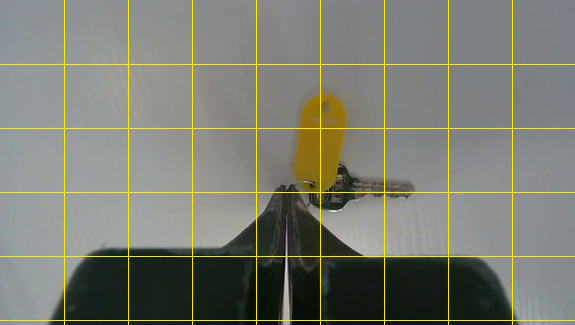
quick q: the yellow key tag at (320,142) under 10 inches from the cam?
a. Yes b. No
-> a
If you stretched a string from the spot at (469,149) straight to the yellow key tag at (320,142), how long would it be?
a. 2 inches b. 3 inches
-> b
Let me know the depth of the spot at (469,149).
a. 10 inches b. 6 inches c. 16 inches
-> b
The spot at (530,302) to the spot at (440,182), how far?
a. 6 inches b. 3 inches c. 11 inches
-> b
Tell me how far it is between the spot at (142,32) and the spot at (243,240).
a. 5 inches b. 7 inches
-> a
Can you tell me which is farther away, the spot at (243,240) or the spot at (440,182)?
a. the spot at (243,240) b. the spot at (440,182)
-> b
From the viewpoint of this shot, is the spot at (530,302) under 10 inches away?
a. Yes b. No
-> a
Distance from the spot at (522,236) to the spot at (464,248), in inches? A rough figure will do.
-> 1 inch.
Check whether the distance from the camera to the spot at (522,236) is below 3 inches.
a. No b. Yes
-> a
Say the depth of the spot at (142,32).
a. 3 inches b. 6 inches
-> b
